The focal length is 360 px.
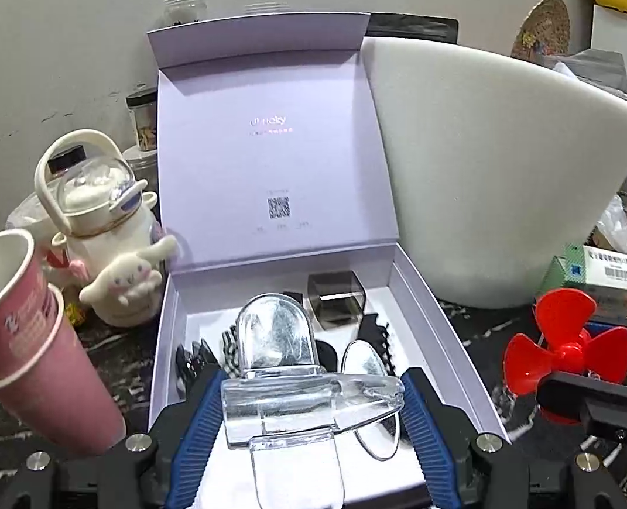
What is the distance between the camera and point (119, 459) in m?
0.063

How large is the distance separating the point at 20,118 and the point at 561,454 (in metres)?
0.746

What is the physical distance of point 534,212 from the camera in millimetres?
281

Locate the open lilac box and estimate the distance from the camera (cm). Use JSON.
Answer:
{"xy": [434, 333], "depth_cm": 27.9}

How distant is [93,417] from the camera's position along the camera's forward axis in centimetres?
19.3

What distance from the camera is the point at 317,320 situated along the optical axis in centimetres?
33.0

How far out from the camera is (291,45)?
340 millimetres

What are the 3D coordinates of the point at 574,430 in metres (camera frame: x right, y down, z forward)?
(0.229, 0.149, 0.223)

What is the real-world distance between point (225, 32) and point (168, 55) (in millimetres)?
65

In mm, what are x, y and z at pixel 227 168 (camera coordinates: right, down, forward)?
(-81, -82, 326)

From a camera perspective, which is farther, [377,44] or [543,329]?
[377,44]

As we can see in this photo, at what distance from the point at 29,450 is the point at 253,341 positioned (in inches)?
11.55

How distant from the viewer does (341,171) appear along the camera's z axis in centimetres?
34.1

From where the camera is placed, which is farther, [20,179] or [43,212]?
[20,179]

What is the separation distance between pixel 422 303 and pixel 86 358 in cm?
26.9

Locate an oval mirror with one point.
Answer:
(363, 359)

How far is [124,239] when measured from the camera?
0.276 metres

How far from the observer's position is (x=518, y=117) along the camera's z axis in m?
0.240

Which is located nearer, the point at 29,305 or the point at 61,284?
the point at 29,305
